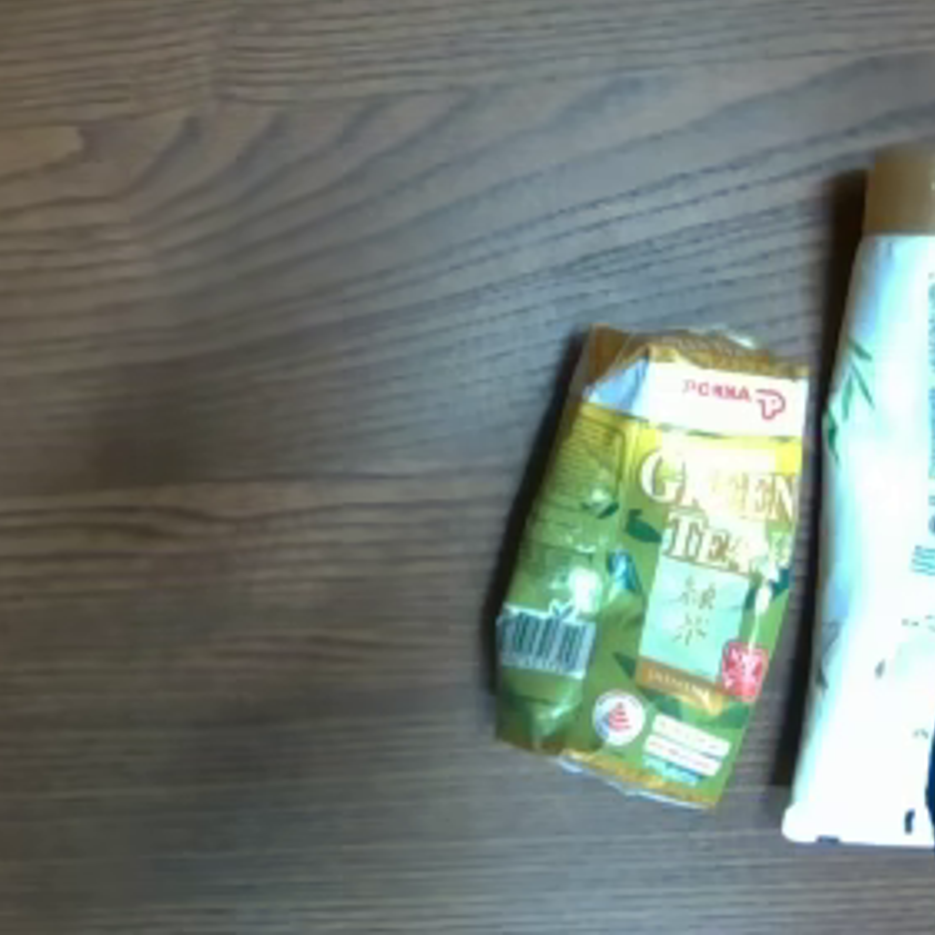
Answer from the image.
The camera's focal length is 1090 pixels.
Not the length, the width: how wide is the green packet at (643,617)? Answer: 7.4cm
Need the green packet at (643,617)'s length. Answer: 12.8cm
